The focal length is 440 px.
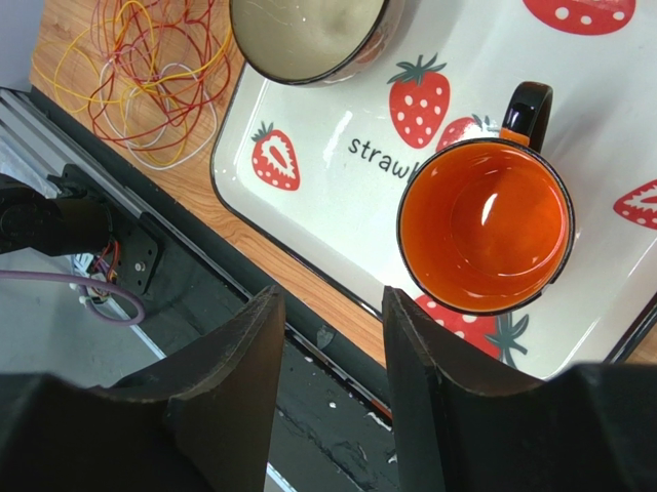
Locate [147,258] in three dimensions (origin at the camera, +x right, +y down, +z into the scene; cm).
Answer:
(-19.7, 1.4, 48.3)

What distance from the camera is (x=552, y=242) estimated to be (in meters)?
0.27

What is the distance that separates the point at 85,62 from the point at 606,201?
1.860 feet

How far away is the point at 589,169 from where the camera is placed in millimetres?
267

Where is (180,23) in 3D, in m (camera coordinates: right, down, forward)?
(-0.149, -0.225, 0.442)

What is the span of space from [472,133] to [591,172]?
0.257 feet

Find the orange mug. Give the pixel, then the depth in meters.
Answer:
(487, 227), 0.296 meters

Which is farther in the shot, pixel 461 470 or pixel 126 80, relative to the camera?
pixel 126 80

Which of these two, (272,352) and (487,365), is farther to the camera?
(272,352)

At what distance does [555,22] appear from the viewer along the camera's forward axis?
10.60 inches

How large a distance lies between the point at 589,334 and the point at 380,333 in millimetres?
147

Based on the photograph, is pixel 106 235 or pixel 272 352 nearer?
pixel 272 352

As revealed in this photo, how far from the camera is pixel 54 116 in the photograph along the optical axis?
1.962 feet

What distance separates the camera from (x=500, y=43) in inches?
11.32

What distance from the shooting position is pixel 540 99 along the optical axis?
8.49 inches

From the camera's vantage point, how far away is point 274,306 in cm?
12.3

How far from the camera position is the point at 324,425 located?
38.7 centimetres

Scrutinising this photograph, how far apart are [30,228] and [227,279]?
19.0cm
